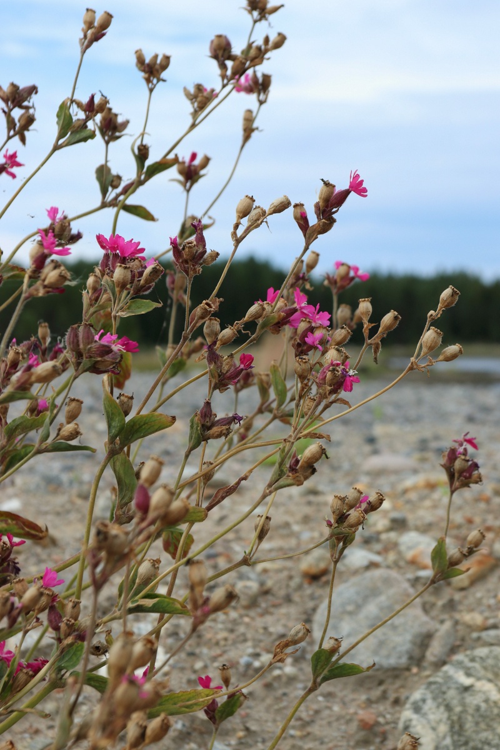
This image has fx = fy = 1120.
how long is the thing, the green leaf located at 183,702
3.1 cm.
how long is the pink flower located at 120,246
2.4 cm.
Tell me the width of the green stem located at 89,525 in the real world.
0.3 cm.
